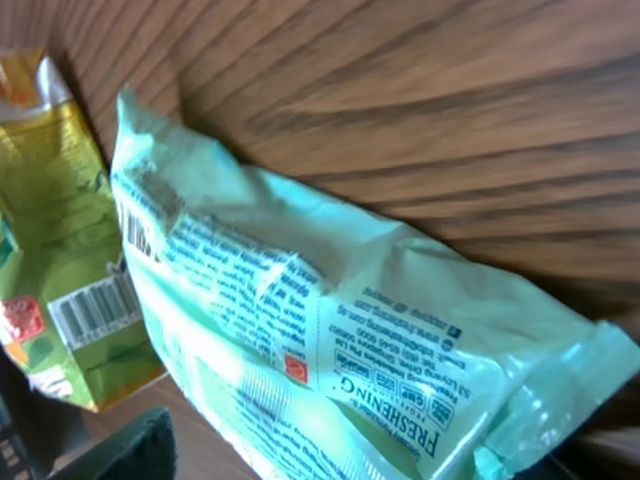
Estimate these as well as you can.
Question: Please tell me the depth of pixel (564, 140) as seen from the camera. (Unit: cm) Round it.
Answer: The camera is 7 centimetres from pixel (564, 140).

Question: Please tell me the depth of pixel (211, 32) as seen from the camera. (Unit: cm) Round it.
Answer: The camera is 13 centimetres from pixel (211, 32).

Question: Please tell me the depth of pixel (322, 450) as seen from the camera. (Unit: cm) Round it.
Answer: The camera is 10 centimetres from pixel (322, 450).

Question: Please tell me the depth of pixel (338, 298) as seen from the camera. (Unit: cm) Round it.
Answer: The camera is 9 centimetres from pixel (338, 298).

